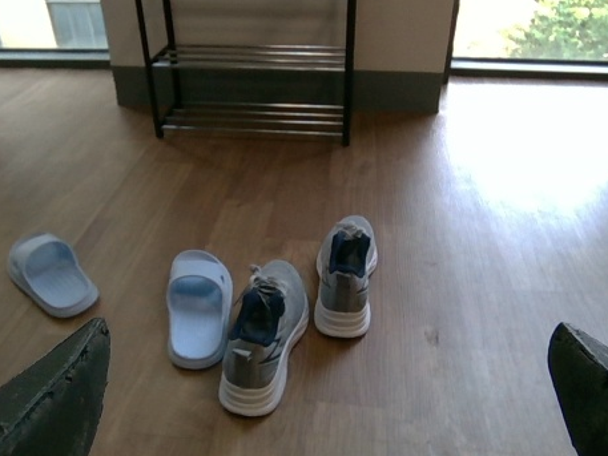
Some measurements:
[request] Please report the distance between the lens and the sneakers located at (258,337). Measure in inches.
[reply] Roughly 27.2 in.
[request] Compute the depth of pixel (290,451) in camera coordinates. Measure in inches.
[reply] Pixel (290,451) sits about 26.7 in away.
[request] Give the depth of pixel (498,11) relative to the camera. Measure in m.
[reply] I'd estimate 1.863 m.
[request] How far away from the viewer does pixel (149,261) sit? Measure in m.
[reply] It's roughly 0.980 m from the lens.
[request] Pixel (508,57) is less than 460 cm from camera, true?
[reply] yes
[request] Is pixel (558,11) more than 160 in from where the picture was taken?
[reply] no
